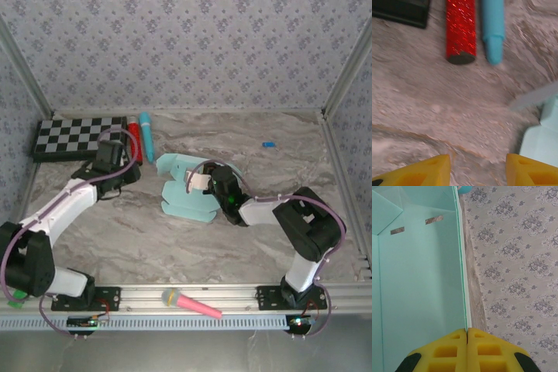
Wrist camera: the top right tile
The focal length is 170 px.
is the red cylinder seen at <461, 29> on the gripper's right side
no
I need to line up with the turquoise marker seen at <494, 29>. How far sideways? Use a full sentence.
Lining my fingers up with the turquoise marker seen at <494, 29> takes a sideways move of 2.2 centimeters to the right.
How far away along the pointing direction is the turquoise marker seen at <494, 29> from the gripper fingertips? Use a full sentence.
In the pointing direction, the distance still to close between the jaws and the turquoise marker seen at <494, 29> is 17.7 centimeters.
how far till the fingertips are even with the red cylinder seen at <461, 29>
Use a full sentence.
Ignoring sideways offset, the red cylinder seen at <461, 29> is ahead of the fingertips along the approach axis by 15.2 centimeters.
